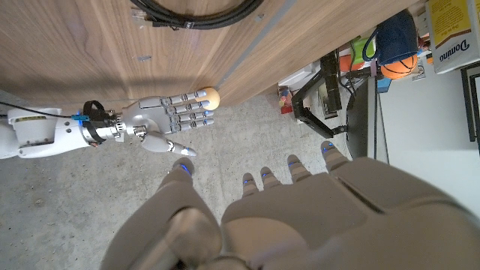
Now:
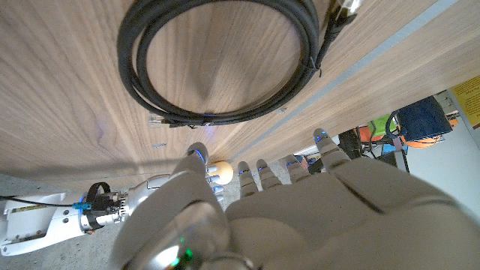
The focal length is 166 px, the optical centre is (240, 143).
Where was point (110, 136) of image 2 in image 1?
[95, 40]
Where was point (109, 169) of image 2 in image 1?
[98, 88]
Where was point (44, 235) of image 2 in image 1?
[52, 142]
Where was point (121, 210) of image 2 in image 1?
[119, 125]
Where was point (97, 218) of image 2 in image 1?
[98, 130]
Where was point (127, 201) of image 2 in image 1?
[123, 118]
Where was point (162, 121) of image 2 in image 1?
[145, 17]
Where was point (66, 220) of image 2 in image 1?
[69, 131]
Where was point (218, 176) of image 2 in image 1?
[208, 101]
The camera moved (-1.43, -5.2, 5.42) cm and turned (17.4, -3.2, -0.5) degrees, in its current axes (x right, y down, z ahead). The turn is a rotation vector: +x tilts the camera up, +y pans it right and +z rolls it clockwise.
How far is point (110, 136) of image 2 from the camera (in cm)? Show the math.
Match in image 1: (95, 40)
Lens distortion: small, but non-square pixels can throw off triangulation
Estimated depth ≈ 24.1 cm
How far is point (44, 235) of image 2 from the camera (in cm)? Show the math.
Match in image 1: (52, 142)
Lens distortion: small, but non-square pixels can throw off triangulation
Estimated depth ≈ 30.3 cm
